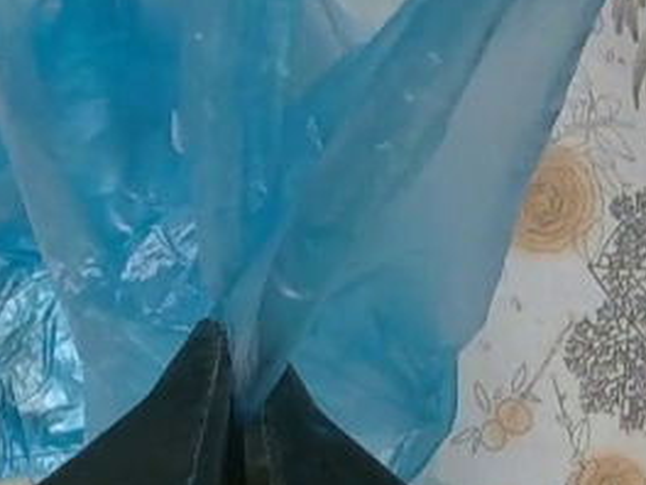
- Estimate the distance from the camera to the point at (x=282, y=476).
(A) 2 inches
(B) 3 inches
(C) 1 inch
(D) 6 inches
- B
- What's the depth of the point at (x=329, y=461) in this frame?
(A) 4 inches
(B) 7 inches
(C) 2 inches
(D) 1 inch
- A
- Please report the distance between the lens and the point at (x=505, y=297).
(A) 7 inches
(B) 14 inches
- B
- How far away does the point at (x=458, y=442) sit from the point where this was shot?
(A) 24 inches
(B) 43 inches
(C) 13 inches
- C
